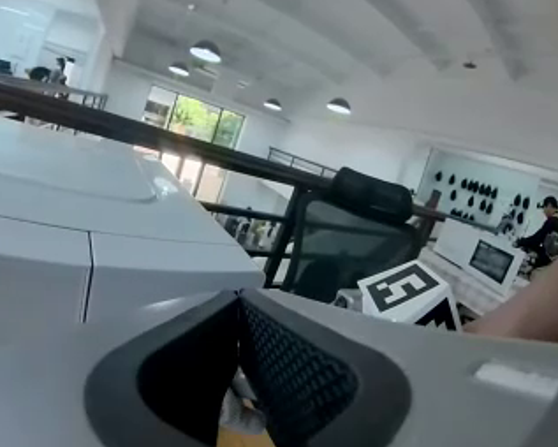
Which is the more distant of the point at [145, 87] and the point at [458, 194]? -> It's the point at [458, 194].
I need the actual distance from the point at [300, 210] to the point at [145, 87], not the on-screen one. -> My estimate is 5.48 metres.
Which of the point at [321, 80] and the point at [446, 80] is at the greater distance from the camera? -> Farther: the point at [321, 80]
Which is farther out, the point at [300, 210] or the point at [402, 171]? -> The point at [402, 171], by depth.
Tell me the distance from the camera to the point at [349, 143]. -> It's 5.72 metres away.
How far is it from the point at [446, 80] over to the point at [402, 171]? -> 2.12 metres
